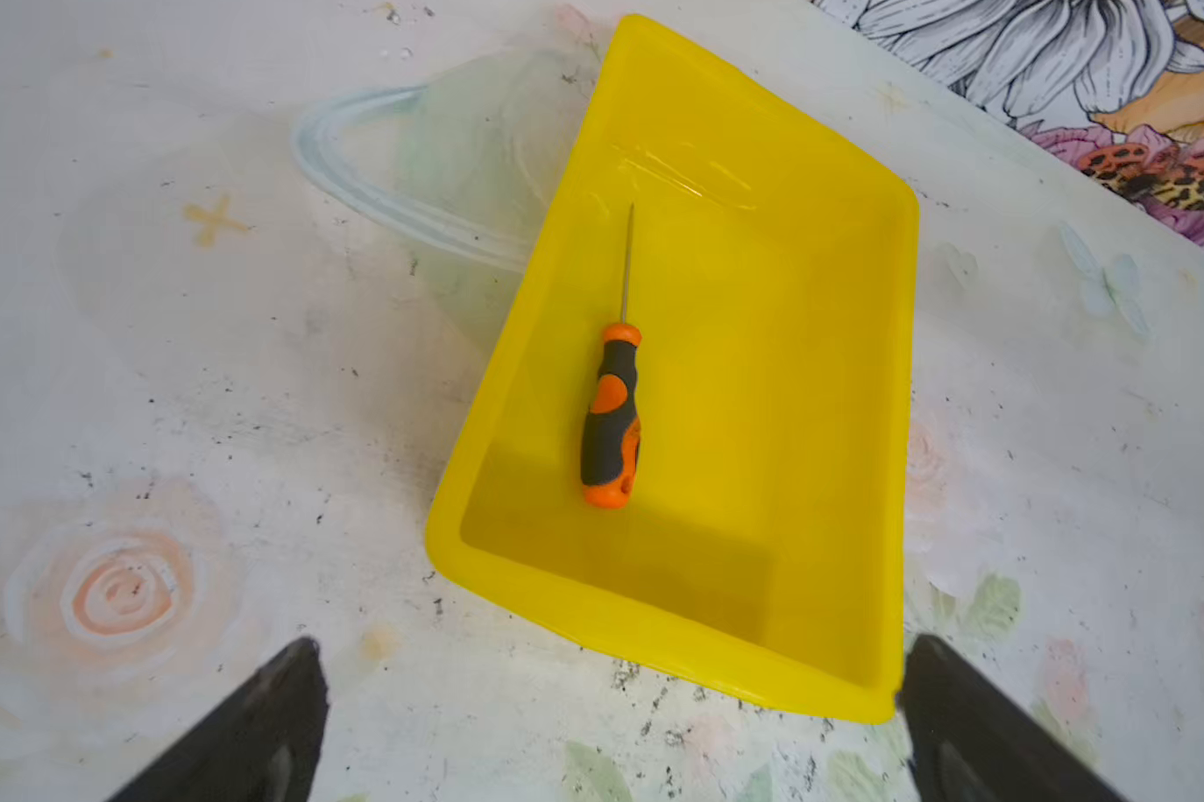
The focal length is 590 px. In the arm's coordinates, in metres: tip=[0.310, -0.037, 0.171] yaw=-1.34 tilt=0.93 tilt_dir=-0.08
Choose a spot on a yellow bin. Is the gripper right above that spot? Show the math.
Yellow bin: pixel (735, 583)
Spot straight below the gripper: (457, 642)
Offset right in the picture ≈ 0.126 m
Offset up in the picture ≈ 0.021 m
Picture right, in the arm's axes = (cos(yaw), sin(yaw)) = (cos(-1.34), sin(-1.34)) = (0.229, -0.973)
Picture up, in the arm's axes = (-sin(yaw), cos(yaw)) = (0.973, 0.229)
Move = offset right * picture right + offset up * picture up = 0.126 * (0.229, -0.973) + 0.021 * (0.973, 0.229) = (0.049, -0.118) m
Goal = tip + move = (0.310, -0.037) + (0.049, -0.118) = (0.359, -0.155) m
Distance to move = sqrt(0.049^2 + (-0.118)^2) = 0.128 m
Lined up (within 0.02 m)? 0.128 >= 0.02, so no
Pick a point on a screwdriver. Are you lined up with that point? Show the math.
Screwdriver: pixel (612, 418)
Spot straight below the gripper: (457, 642)
Offset right in the picture ≈ 0.054 m
Offset up in the picture ≈ 0.082 m
Picture right, in the arm's axes = (cos(yaw), sin(yaw)) = (cos(-1.34), sin(-1.34)) = (0.229, -0.973)
Picture up, in the arm's axes = (-sin(yaw), cos(yaw)) = (0.973, 0.229)
Move = offset right * picture right + offset up * picture up = 0.054 * (0.229, -0.973) + 0.082 * (0.973, 0.229) = (0.092, -0.034) m
Goal = tip + move = (0.310, -0.037) + (0.092, -0.034) = (0.402, -0.071) m
Distance to move = sqrt(0.092^2 + (-0.034)^2) = 0.098 m
Lined up (within 0.02 m)? 0.098 >= 0.02, so no
